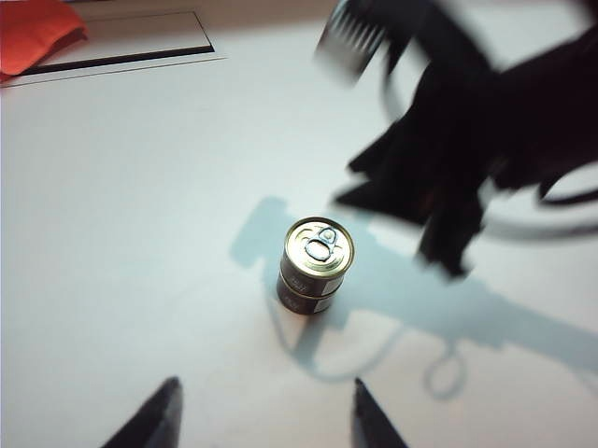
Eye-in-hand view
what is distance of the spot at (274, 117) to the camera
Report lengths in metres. Estimated at 0.505 m.
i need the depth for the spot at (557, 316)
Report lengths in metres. I'd estimate 0.405 m.
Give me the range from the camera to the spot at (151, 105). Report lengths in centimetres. It's 48.5 cm away.
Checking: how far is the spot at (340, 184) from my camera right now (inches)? 18.1 in.
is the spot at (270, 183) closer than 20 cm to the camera nope
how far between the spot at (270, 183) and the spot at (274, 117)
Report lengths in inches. Looks like 4.1 in.
